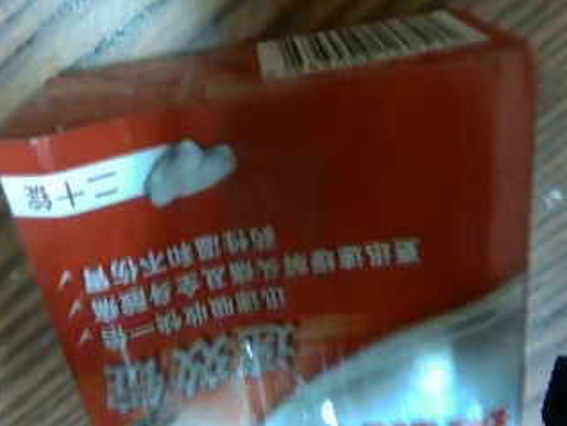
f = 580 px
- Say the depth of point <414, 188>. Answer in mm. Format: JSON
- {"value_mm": 75}
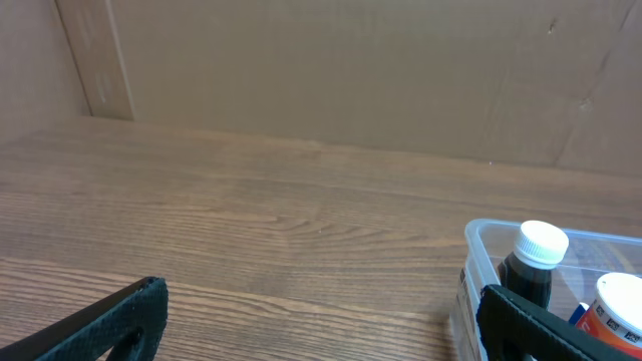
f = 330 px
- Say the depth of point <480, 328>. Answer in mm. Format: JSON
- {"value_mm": 96}
